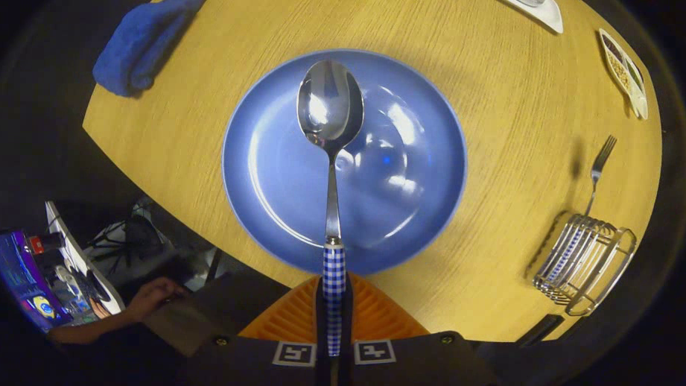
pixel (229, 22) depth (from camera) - 201 mm
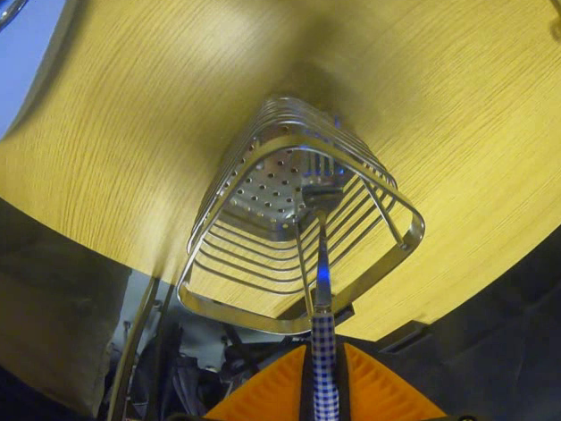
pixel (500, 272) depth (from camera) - 279 mm
